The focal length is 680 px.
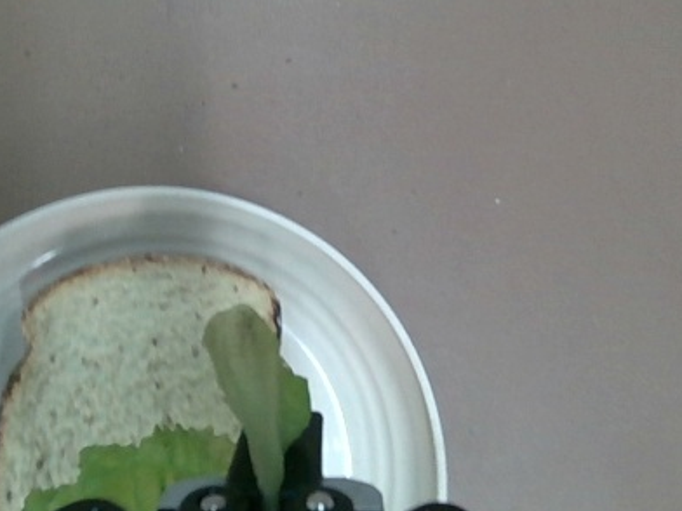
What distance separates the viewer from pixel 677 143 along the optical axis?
0.307 meters

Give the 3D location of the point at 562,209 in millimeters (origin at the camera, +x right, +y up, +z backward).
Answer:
(96, 20, -292)

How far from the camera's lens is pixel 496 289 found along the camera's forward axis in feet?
0.923

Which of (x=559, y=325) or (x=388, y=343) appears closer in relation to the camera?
(x=388, y=343)

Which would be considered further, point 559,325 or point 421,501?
point 559,325

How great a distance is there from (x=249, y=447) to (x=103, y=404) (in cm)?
11.5

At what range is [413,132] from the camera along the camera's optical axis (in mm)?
285

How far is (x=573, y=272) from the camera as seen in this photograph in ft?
0.946

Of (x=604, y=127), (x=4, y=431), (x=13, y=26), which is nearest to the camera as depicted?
(x=4, y=431)

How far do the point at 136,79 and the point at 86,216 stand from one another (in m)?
0.067

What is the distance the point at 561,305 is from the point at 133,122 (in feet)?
0.628

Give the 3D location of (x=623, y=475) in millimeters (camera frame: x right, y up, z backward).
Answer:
(114, -89, -279)

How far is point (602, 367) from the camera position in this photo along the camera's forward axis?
28.4 centimetres

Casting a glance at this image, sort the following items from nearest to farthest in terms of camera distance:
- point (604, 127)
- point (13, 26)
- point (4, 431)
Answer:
point (4, 431)
point (13, 26)
point (604, 127)

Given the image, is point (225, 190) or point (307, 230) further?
point (225, 190)

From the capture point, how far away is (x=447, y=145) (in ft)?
0.942

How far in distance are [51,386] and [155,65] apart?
13.1 cm

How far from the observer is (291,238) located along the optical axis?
246 millimetres

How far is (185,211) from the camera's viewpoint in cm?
24.2

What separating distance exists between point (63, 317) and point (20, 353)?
20 millimetres

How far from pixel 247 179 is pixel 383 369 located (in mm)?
92

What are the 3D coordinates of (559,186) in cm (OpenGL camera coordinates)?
(9.5, 3.0, -29.3)

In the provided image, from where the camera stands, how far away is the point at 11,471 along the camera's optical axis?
0.226 m
